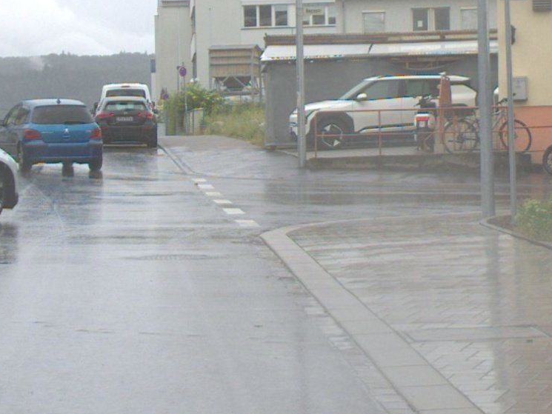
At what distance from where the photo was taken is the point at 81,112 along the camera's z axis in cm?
5219

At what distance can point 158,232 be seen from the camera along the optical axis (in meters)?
70.7

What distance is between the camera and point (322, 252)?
2482cm

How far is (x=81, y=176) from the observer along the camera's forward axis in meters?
52.1

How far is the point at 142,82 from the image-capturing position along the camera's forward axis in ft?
252

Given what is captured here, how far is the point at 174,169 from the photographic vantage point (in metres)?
70.6

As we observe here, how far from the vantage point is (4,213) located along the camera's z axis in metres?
32.9
